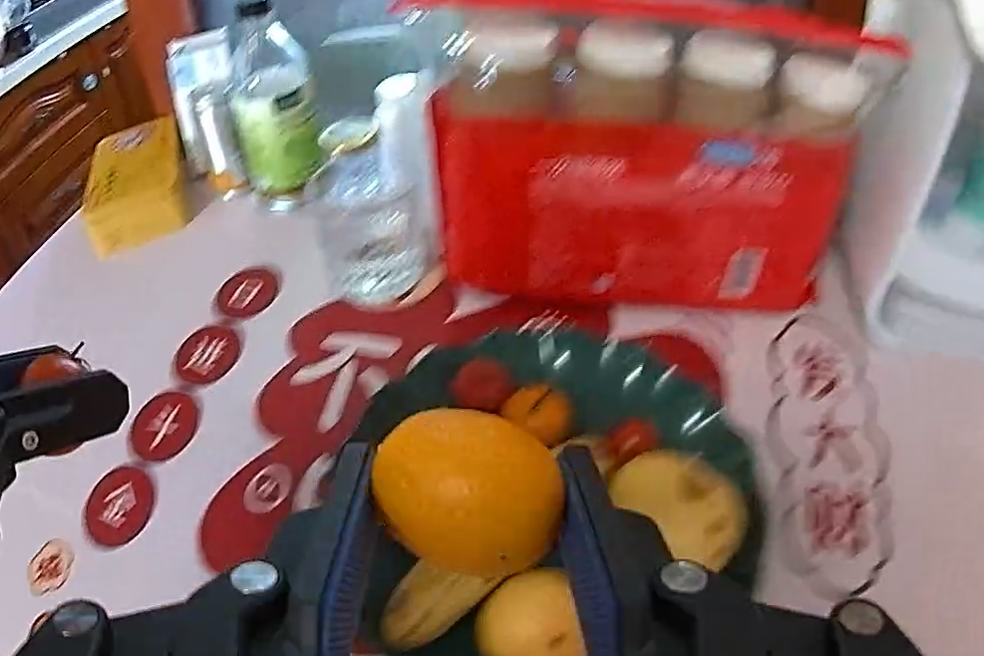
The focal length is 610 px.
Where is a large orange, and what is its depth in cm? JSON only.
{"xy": [466, 487], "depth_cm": 10.3}
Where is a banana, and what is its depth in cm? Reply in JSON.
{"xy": [433, 599], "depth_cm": 24.7}
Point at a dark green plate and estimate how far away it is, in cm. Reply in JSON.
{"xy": [615, 383], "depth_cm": 36.6}
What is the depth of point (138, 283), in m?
0.490
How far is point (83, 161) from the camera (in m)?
1.324
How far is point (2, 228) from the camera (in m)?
1.053
